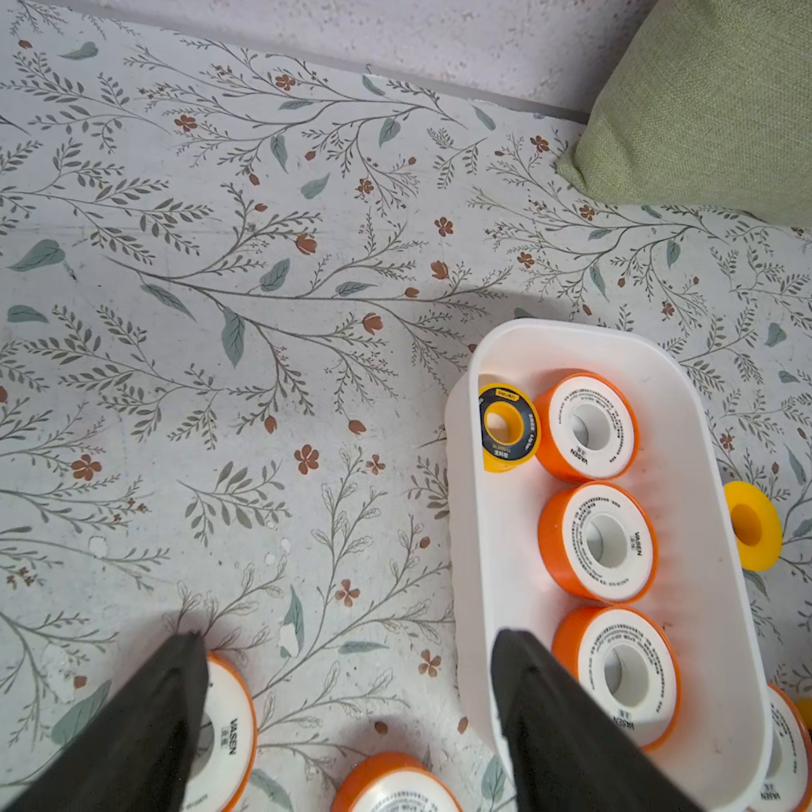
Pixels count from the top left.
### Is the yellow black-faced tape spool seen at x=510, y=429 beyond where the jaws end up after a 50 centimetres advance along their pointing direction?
no

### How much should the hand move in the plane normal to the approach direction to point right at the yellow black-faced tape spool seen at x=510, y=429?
right 10 centimetres, down 8 centimetres

